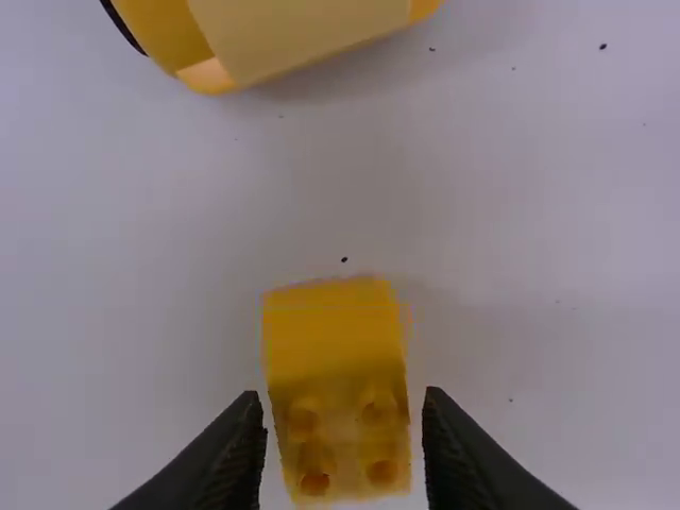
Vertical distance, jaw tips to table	0.022 meters
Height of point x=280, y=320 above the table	0.016 meters
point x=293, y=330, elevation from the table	0.020 meters
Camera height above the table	0.100 meters
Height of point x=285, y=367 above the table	0.025 meters
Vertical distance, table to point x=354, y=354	0.026 meters
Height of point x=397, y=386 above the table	0.028 meters
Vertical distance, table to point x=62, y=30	0.000 meters
